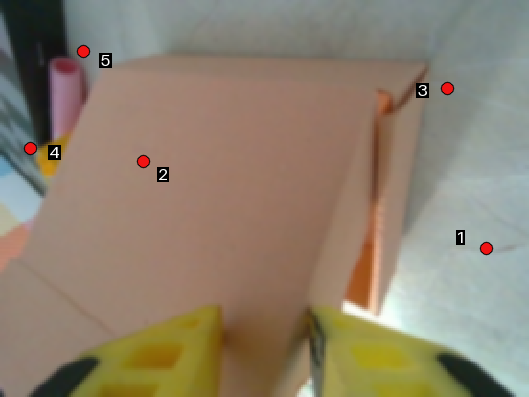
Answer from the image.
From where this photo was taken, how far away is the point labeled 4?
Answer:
35.5 cm
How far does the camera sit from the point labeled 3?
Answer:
11.6 cm
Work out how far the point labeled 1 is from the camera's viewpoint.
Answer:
14.5 cm
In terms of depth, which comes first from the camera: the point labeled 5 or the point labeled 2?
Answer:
The point labeled 2
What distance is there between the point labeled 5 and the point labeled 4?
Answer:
17.0 cm
